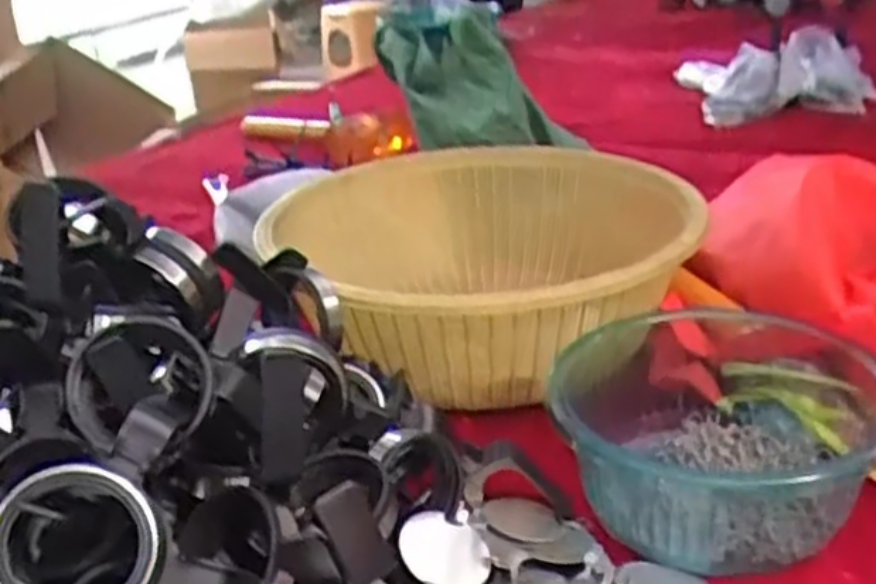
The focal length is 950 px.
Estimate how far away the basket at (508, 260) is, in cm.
82.0
